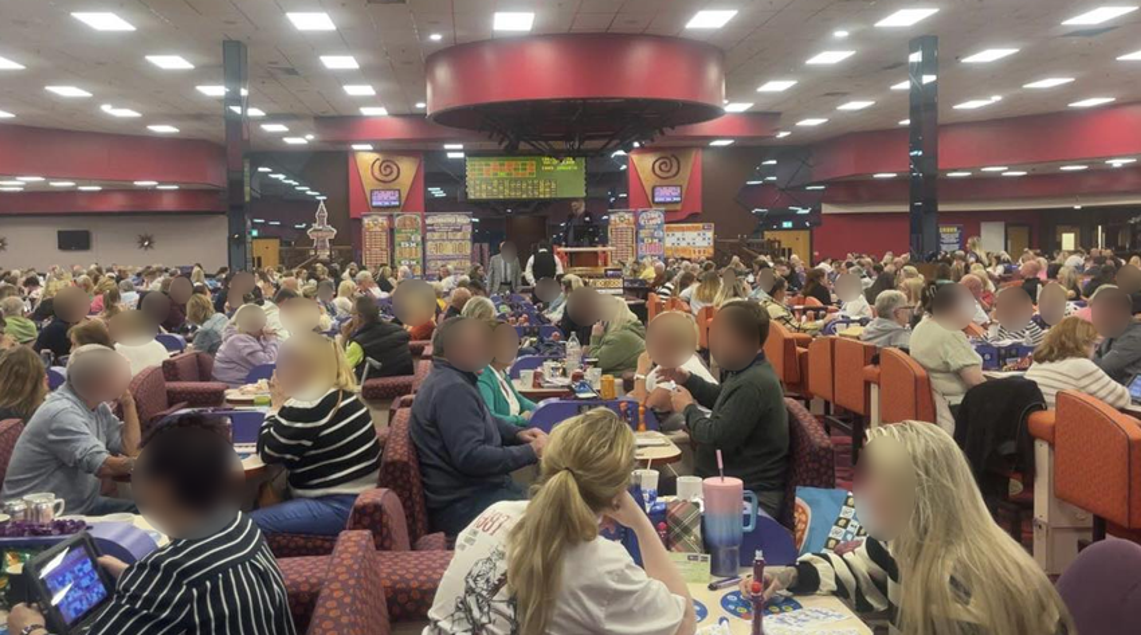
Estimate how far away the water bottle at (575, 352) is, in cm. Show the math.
Edges: (573, 333), (572, 375)
True span ≈ 27.4 cm
Span in the image = √((573 − 572)² + (375 − 333)²) = 42 px
Focal length ≈ 980 px
Distance from the camera = focal length × true span ÷ span in the image = 980 × 27.4 ÷ 42 = 639.3 cm
